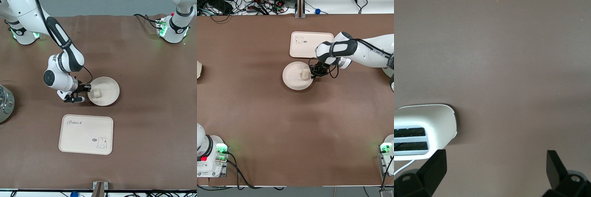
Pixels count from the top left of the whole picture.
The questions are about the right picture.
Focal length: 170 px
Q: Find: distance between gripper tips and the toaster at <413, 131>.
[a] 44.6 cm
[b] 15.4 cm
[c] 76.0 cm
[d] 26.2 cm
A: a
